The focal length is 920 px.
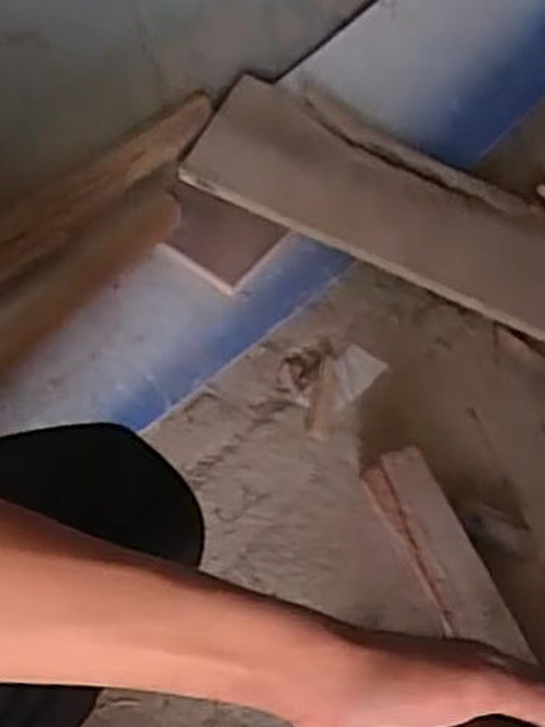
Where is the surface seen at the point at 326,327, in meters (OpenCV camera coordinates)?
(0.053, -0.034, 0.898)

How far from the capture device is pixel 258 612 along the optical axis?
15.66 inches

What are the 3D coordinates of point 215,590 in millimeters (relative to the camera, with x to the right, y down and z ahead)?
(-25, 100, 400)

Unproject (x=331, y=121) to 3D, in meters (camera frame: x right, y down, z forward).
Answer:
(0.061, -0.247, 0.975)

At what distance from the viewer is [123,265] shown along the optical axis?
89.3 cm

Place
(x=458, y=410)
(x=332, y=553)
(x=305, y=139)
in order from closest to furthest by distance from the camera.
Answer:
(x=332, y=553) → (x=458, y=410) → (x=305, y=139)

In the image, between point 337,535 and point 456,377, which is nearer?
point 337,535

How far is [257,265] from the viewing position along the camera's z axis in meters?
0.92

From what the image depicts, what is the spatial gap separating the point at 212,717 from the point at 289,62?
0.74 m

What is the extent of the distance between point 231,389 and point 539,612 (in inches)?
13.11

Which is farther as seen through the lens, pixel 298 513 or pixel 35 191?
pixel 35 191

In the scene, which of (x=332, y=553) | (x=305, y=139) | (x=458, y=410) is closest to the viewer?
(x=332, y=553)

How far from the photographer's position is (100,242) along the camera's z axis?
888 mm

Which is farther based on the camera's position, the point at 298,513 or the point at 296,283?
the point at 296,283

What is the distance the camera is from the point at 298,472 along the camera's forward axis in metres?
0.81

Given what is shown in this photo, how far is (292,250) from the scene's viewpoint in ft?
3.04

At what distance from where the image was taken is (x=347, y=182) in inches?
37.14

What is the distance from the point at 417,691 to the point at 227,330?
532 mm

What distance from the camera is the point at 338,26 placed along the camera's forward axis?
3.638ft

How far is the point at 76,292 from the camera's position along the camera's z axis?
87.4cm

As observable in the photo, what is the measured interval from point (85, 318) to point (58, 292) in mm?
39

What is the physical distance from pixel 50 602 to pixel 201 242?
57.7cm

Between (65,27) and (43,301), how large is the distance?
0.871 feet
